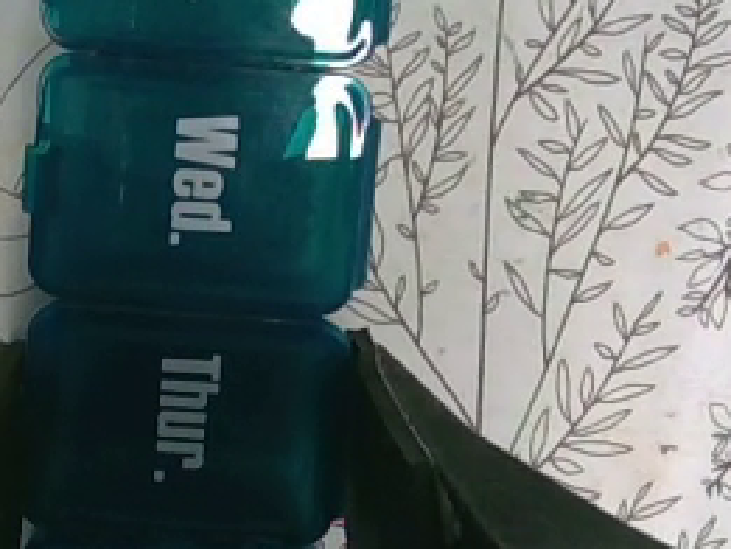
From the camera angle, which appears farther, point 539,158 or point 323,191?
point 539,158

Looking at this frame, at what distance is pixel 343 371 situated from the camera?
0.450 ft

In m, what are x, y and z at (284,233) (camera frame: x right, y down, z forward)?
(-0.010, -0.005, 0.130)

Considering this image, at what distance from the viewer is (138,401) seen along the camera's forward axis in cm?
13.0

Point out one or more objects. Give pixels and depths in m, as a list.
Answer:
- organiser (203,186): 0.128 m

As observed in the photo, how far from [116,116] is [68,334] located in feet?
0.087

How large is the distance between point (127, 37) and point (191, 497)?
0.182 ft

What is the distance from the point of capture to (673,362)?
0.167 metres

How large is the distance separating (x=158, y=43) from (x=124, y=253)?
0.98 inches

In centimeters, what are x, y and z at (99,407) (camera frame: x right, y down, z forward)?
(-3.2, 1.6, 13.0)

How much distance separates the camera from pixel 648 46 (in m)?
0.158

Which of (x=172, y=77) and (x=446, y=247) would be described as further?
(x=446, y=247)

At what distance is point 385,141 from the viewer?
0.153 m

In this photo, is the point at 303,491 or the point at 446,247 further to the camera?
the point at 446,247

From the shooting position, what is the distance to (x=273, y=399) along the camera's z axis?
5.26 inches

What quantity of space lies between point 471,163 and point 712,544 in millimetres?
69

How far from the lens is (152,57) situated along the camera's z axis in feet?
0.413

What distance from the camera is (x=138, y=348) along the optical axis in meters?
0.130
